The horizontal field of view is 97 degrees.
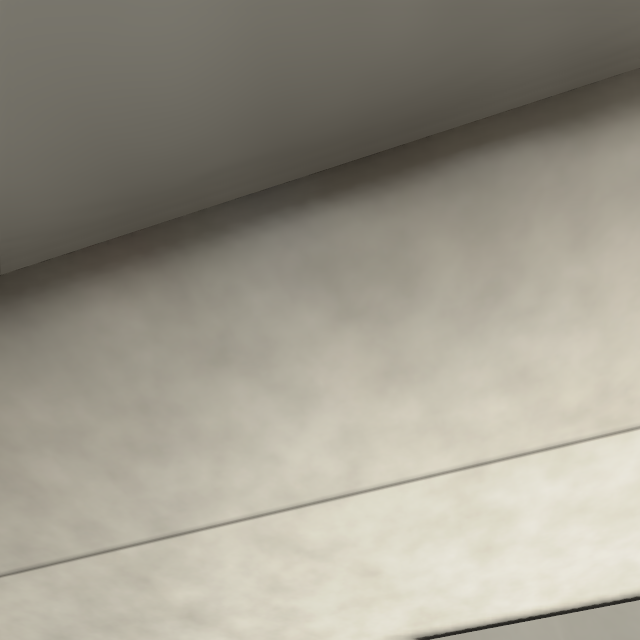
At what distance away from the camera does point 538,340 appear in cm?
43.9

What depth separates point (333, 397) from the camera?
1.529 ft

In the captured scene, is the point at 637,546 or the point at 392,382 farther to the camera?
the point at 637,546

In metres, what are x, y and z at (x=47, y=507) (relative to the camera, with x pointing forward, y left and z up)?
(0.538, 0.519, -0.357)

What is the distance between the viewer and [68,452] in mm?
491

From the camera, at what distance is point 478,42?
0.10 meters

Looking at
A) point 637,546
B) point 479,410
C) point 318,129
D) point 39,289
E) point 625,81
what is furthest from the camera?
point 637,546

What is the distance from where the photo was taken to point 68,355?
42.4 centimetres

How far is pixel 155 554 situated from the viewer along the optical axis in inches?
23.56

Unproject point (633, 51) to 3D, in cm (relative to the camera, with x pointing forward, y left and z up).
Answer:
(19.3, -21.4, 18.3)

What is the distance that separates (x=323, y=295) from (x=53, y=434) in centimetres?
51.4

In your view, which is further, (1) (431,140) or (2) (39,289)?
(2) (39,289)

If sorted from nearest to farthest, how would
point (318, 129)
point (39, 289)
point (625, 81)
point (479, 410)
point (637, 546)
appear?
point (318, 129), point (625, 81), point (39, 289), point (479, 410), point (637, 546)

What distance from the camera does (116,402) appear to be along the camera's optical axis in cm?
45.7

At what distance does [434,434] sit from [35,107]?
571 mm

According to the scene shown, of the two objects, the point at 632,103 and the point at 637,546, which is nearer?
the point at 632,103

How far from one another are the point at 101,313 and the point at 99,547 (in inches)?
21.04

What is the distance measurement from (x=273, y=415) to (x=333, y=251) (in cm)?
28.7

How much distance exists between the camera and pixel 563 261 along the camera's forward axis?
394mm

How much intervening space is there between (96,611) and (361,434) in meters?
0.79

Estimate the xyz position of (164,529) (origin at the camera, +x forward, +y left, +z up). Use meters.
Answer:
(0.571, 0.314, -0.423)

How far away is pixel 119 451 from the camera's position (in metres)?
0.49

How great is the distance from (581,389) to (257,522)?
0.65 meters
